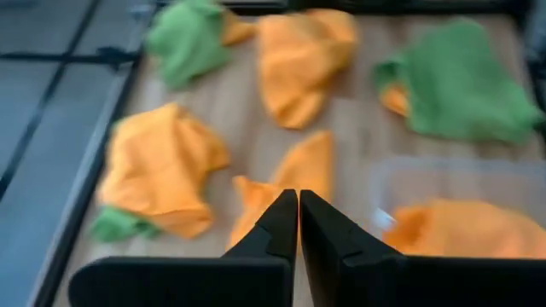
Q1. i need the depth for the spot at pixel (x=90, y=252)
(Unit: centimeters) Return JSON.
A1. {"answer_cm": 44.8}

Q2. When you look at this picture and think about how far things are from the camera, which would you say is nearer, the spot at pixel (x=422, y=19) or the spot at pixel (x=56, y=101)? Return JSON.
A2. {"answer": "spot at pixel (x=422, y=19)"}

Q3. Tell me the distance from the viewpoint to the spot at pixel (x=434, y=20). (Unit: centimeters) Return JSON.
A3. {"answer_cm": 53.8}

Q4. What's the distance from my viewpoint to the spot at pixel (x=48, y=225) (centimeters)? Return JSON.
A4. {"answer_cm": 142.7}

